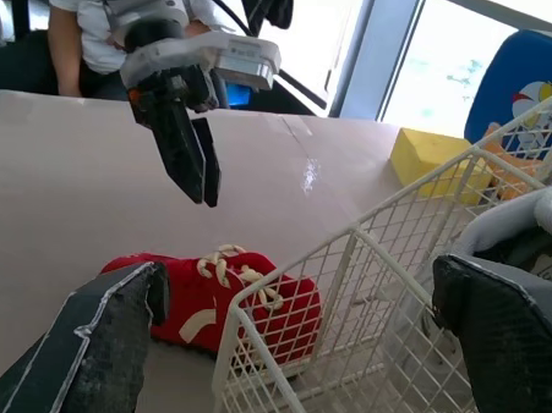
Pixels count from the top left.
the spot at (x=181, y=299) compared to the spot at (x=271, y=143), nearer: spot at (x=181, y=299)
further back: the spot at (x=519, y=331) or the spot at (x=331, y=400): spot at (x=331, y=400)
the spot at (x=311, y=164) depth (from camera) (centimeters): 62
